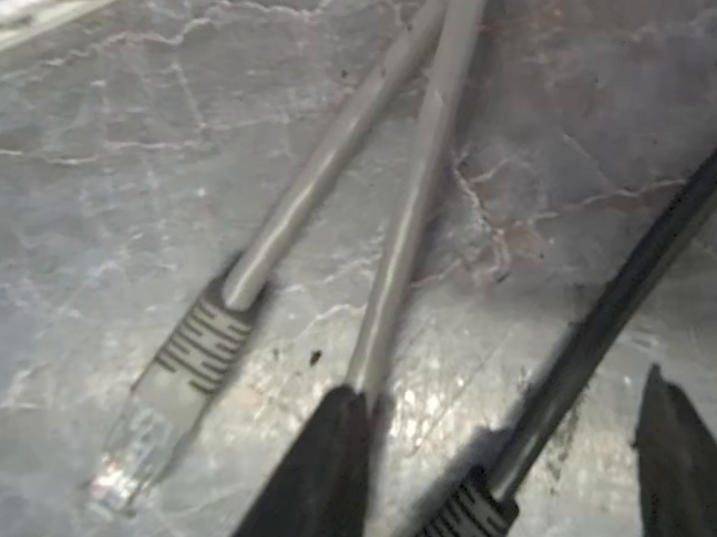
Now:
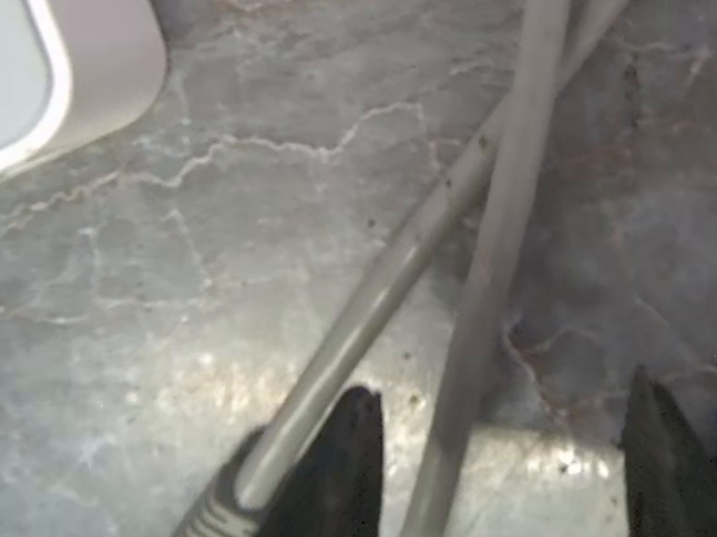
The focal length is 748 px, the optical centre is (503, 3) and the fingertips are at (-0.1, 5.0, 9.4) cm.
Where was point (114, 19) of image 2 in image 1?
out of view
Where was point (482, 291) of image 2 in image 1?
[434, 127]
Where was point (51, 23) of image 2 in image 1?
out of view
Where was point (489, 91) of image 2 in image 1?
out of view
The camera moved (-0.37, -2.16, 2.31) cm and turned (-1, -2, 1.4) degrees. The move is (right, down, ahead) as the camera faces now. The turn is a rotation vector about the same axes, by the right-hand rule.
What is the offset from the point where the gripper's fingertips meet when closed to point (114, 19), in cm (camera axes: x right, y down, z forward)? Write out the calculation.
Match in image 1: out of view, so can't triangulate
Estimated depth ≈ 10.9 cm
Right of the camera = (x - centre x) * depth / focal length = (114 - 503) * 10.9 / 748 = -5.7 cm
Down from the camera = (y - centre y) * depth / focal length = (19 - 3) * 10.9 / 748 = 0.2 cm
From the fingertips = (right, down, depth) - fingertips = (-5.7, 0.2, 10.9) - (-0.1, 5.0, 9.4) = (-5.6, -4.8, 1.5) cm
Is that point where the fingertips would close? no
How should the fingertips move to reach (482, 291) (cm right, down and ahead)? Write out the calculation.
Match in image 1: (434, 127)
Lens distortion: small
Corrected for the turn = (434, 127) rotated by (1, 2, -1.4) degrees = (463, 115)
Parallax in y = 115 - 291 = -176 px
Pixels from centre = 115 - 3 = 112 px
Depth = (focal length * move down - pixels from centre * move ahead) / parallax = (748 * (-2.16) - 112 * 2.31) / (-176) = (-1615.68 - 258.72) / (-176) = -1874.4 / (-176) = 10.7 cm
Right of the camera ≈ -0.3 cm
Down from the camera ≈ 3.9 cm
From the fingertips = (right, down, depth) - fingertips = (-0.3, 3.9, 10.7) - (-0.1, 5.0, 9.4) = (-0.2, -1.1, 1.3) cm
Is that point where the fingertips would close? no
